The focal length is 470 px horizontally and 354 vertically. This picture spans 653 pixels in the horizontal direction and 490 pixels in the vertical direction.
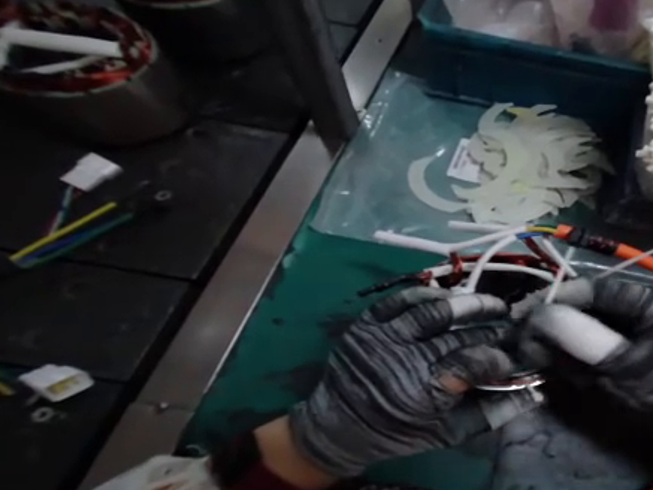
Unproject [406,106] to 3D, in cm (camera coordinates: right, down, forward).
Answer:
(8.0, -17.9, 48.1)

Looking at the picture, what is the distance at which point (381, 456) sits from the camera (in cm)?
24.4

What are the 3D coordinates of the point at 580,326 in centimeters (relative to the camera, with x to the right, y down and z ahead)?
(11.5, 4.9, 19.2)

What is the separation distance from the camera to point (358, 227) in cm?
40.6

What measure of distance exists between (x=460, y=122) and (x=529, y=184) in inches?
4.67

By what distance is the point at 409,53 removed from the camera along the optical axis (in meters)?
0.514

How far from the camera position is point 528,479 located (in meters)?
0.270

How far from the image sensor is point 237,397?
1.182ft

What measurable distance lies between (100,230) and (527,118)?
1.235 ft

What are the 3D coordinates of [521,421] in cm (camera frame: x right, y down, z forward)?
(13.1, 16.6, 29.6)

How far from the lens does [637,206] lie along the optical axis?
0.327 meters

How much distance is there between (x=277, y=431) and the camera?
0.273 metres

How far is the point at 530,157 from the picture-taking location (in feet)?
1.300

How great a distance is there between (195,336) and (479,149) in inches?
12.30

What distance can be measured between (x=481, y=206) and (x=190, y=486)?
0.317m

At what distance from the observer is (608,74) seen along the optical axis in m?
0.370
